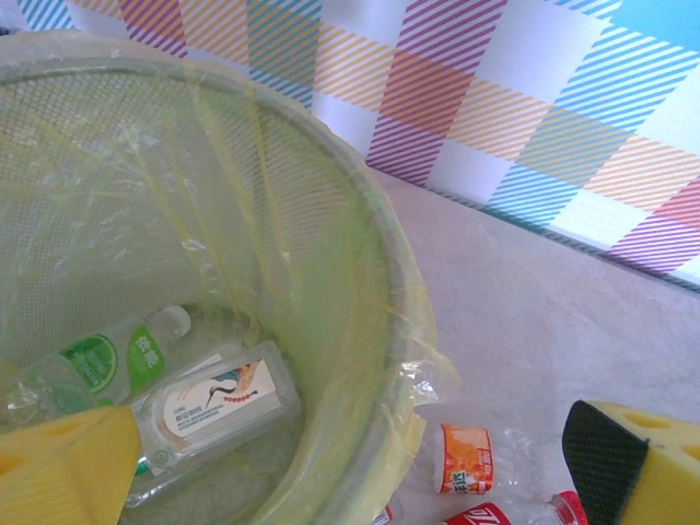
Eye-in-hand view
<question>Where the white-labelled bottle at (213,405) is the reference, is the green-labelled bottle at (96,366) right or left of it in the photo?</question>
<answer>left</answer>
<question>To move toward the bin at (164,153), should the gripper go up or down in the image?</question>
<answer>up</answer>
<question>Gripper fixed: must the bin at (164,153) move left to align with it?</question>
<answer>no</answer>
<question>If the white-labelled bottle at (213,405) is your reference, is the bin at (164,153) up or down in this image?</question>
<answer>up</answer>
<question>In screen terms, is the bin at (164,153) up or down from the green-labelled bottle at (96,366)?</question>
<answer>up</answer>
